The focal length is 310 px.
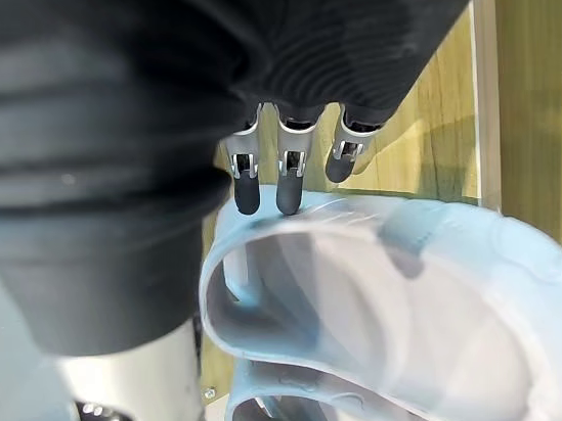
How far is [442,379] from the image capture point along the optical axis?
120 millimetres

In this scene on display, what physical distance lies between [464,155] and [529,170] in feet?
0.380

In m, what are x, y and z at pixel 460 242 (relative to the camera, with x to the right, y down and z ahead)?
(0.063, 0.011, 0.109)

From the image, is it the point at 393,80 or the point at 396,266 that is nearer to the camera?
the point at 393,80

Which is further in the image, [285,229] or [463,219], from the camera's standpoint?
[285,229]

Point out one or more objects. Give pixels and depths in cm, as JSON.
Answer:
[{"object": "grey slipper", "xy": [385, 306], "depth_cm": 13.3}]

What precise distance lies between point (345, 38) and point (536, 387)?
0.113 meters

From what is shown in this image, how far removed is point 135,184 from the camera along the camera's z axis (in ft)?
0.145

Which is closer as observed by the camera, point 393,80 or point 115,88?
point 115,88

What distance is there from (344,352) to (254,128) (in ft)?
0.379

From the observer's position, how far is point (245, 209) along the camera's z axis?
150mm

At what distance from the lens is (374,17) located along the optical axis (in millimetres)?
50

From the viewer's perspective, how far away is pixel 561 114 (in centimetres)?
19.0

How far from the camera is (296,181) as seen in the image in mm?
136

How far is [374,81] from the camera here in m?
0.070

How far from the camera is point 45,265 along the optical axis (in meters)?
0.042

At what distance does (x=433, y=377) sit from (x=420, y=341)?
0.57 inches

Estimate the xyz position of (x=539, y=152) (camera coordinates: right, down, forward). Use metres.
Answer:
(0.167, -0.037, 0.201)
